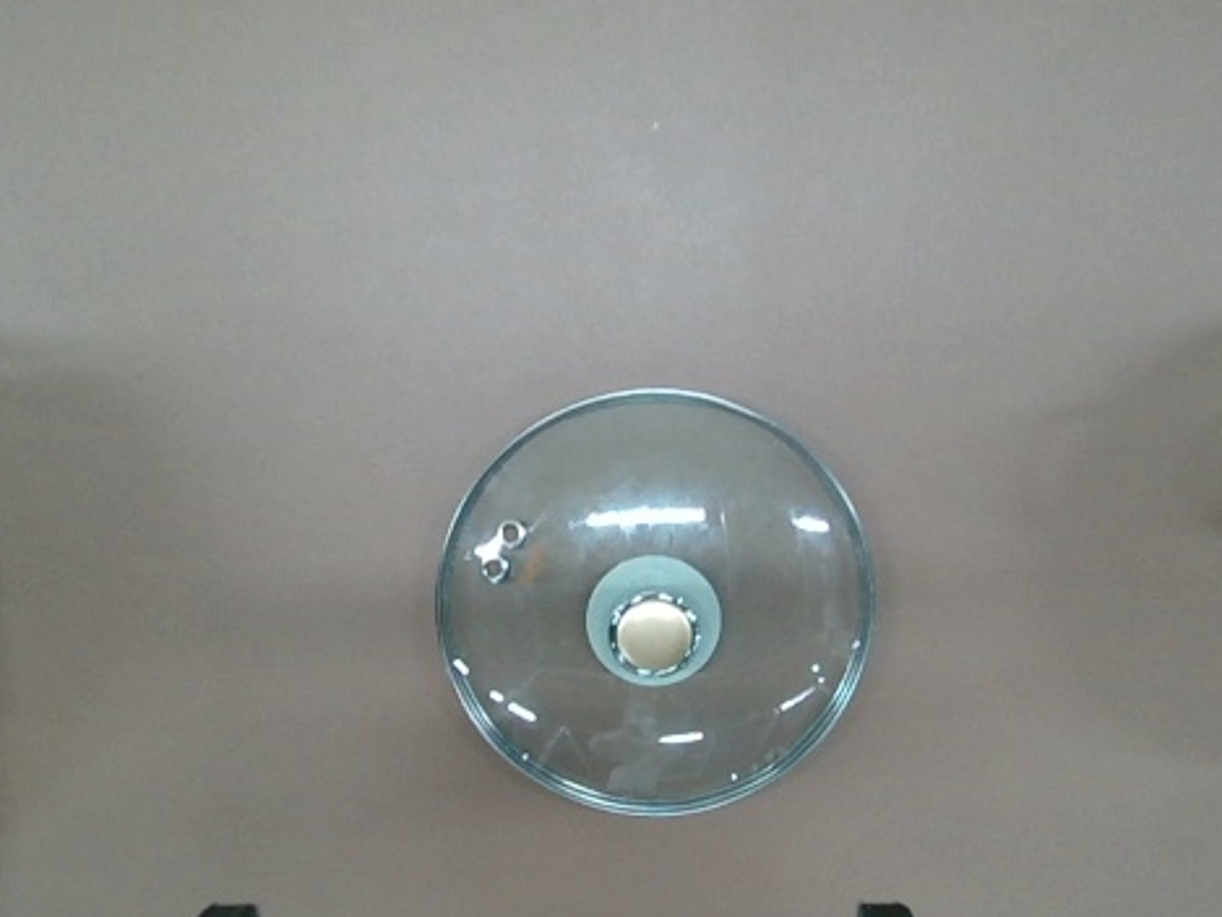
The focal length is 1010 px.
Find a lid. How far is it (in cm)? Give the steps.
Location: (655, 574)
Edges: (502, 754), (806, 450)
Span in the image = √((806 - 502)² + (754 - 450)²) = 430 px
Real span ≈ 23.8 cm
Distance = focal length × real span / span in the image = 1010 × 23.8 / 430 = 55.9 cm
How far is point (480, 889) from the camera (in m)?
0.585
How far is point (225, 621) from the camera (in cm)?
55.9
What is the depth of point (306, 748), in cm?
57.1
